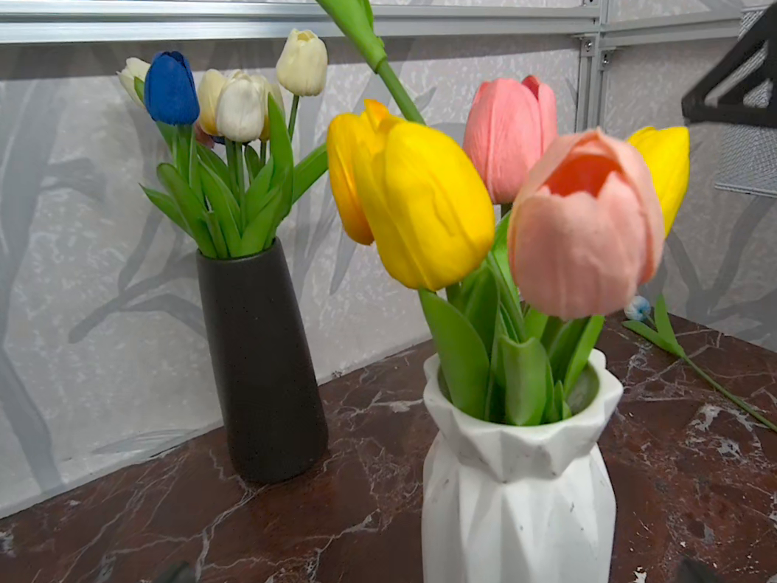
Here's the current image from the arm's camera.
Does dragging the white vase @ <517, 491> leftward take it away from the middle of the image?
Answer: No
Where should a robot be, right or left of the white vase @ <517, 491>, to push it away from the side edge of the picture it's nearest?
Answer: Right
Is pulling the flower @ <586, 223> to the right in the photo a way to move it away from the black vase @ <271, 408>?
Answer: Yes
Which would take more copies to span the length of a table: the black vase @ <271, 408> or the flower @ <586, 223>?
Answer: The flower
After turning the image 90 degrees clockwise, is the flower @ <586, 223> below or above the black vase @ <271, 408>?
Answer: Below
